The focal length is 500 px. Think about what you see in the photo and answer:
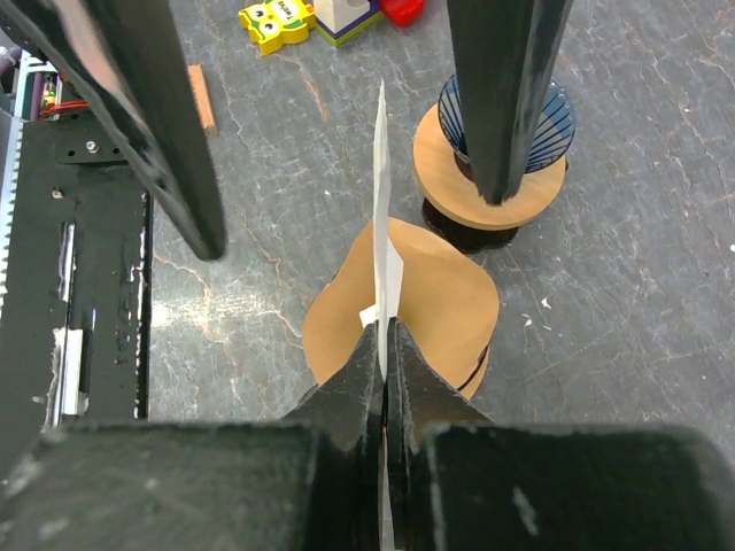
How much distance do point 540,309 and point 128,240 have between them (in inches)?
14.85

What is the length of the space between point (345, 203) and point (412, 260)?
208 millimetres

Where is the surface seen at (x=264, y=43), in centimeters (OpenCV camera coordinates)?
(-10.3, -23.5, 50.6)

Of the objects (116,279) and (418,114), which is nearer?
(116,279)

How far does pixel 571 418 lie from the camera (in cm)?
41.6

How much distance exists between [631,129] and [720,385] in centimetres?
26.6

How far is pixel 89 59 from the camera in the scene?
69 mm

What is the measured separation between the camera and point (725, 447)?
1.345ft

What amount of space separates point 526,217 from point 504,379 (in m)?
0.146

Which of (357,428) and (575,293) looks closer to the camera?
(357,428)

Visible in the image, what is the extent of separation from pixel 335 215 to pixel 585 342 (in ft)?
0.837

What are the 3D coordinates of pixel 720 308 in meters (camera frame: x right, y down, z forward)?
(0.332, 0.031, 0.447)

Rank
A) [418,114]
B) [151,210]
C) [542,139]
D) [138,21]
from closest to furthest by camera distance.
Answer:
[138,21], [542,139], [151,210], [418,114]

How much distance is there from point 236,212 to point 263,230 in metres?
0.031

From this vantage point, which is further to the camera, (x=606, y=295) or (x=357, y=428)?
(x=606, y=295)

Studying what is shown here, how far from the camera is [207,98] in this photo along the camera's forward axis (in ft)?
1.611

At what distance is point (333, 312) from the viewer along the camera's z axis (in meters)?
0.262

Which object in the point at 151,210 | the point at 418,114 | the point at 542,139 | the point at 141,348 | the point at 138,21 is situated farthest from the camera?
the point at 418,114

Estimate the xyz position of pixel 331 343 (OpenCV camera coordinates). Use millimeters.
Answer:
(-19, 36, 261)

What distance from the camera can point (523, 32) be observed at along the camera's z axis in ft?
0.257

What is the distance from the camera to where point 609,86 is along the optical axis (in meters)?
0.517

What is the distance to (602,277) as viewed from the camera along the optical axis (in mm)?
453

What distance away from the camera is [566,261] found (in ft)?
1.503
